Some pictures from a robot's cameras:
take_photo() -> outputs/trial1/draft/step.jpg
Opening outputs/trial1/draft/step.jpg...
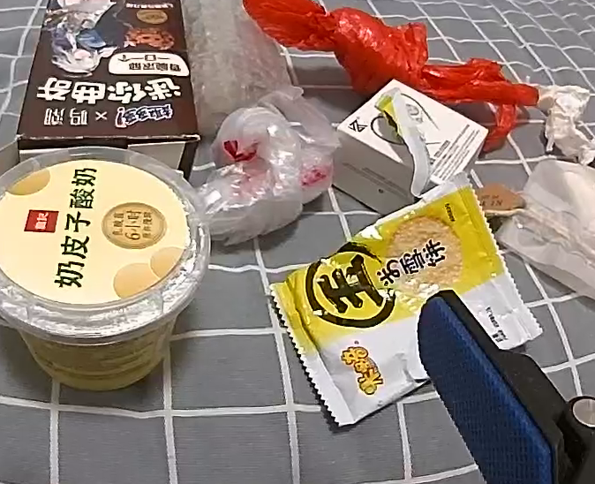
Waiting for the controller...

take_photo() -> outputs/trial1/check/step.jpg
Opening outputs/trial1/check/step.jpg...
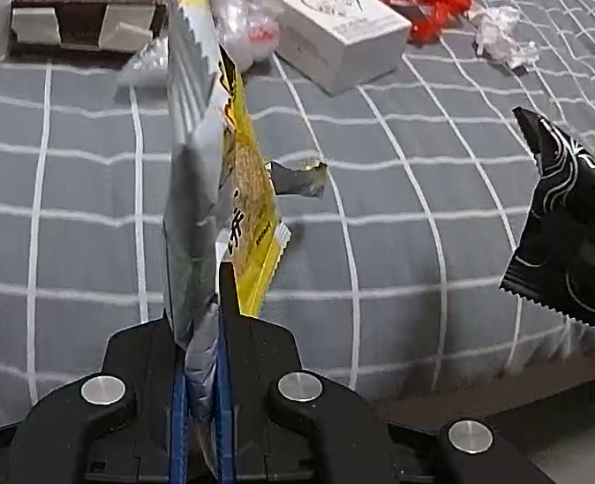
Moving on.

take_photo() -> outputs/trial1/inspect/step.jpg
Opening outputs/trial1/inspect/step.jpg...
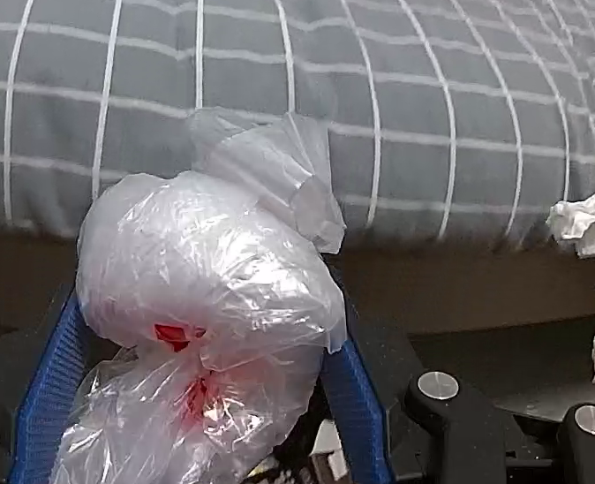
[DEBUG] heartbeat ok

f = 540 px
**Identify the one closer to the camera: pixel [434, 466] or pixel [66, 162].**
pixel [434, 466]

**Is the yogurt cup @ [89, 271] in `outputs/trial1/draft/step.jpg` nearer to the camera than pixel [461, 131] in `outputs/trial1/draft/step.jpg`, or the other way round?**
yogurt cup @ [89, 271] in `outputs/trial1/draft/step.jpg`

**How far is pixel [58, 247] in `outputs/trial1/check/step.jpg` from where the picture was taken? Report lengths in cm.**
21.7

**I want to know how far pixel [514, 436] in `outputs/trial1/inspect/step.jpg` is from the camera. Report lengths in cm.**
7.8

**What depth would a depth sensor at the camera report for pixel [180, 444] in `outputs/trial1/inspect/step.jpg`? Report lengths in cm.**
8.9

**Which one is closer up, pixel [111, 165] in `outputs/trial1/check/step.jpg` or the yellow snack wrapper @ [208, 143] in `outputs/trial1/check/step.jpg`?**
yellow snack wrapper @ [208, 143] in `outputs/trial1/check/step.jpg`

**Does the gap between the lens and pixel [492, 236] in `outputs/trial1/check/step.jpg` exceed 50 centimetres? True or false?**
False

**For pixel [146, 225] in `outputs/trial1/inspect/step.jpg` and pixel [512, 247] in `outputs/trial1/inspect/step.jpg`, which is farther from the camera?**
pixel [512, 247] in `outputs/trial1/inspect/step.jpg`

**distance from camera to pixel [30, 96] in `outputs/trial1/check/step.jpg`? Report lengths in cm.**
25.9

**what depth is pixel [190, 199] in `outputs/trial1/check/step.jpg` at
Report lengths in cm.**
7.6

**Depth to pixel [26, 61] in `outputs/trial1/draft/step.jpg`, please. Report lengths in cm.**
32.9

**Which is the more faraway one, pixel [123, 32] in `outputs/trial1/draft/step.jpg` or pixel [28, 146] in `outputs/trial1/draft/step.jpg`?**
pixel [123, 32] in `outputs/trial1/draft/step.jpg`

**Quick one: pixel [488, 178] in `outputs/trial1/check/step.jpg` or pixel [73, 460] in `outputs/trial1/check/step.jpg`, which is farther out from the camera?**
pixel [488, 178] in `outputs/trial1/check/step.jpg`

